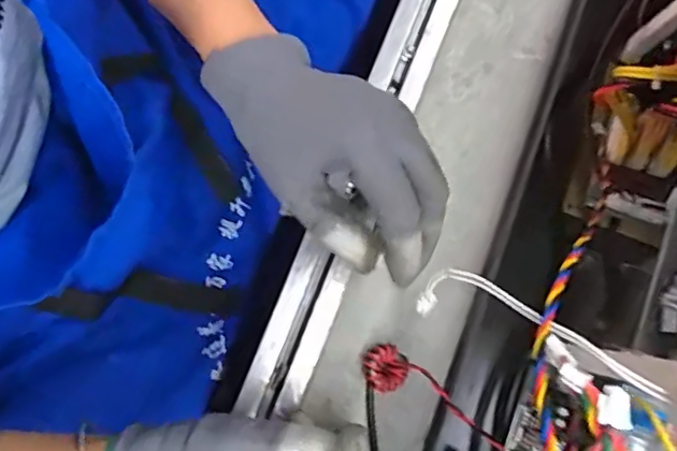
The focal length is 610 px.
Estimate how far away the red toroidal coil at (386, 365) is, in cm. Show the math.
Edge pixels: (385, 343), (385, 393)
Physical span ≈ 3.2 cm
Apparent span = 393 - 343 = 50 px
Depth = focal length × physical span / apparent span = 610 × 3.2 / 50 = 39.0 cm
